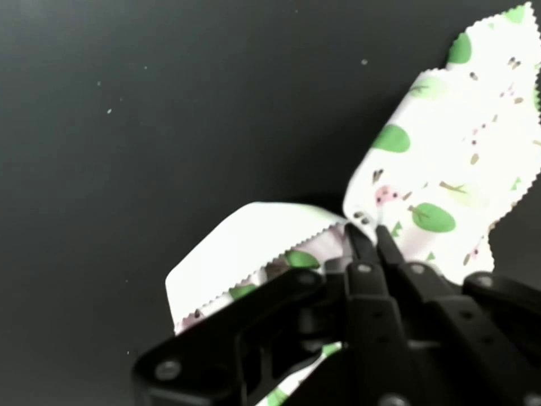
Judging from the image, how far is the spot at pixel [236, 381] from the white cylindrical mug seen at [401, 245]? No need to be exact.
no white cylindrical mug visible

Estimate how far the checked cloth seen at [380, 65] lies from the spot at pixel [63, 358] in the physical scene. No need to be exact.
no checked cloth visible

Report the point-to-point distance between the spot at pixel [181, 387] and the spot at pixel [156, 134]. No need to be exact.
15 centimeters

